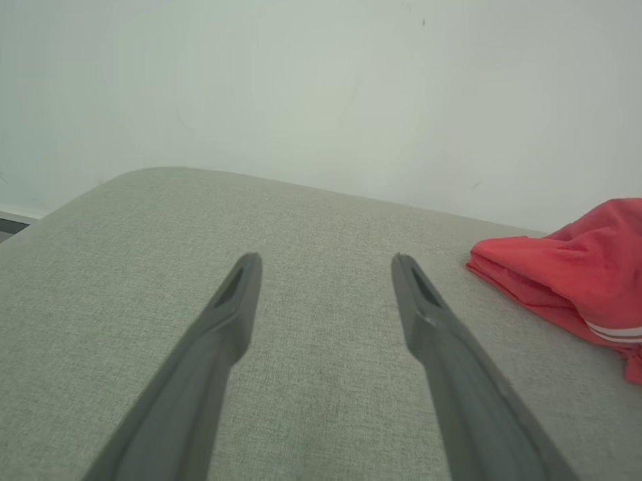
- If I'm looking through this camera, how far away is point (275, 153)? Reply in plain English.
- 63.2 centimetres from the camera.
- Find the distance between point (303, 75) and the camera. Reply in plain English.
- I'd say 56.4 centimetres.
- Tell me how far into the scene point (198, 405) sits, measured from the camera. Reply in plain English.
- Depth: 6.0 centimetres.
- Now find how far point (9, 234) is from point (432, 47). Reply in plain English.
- Somewhere around 97.3 centimetres.
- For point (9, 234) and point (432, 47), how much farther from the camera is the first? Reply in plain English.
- Just about 18.4 centimetres.
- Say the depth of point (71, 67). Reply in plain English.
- 58.0 centimetres.
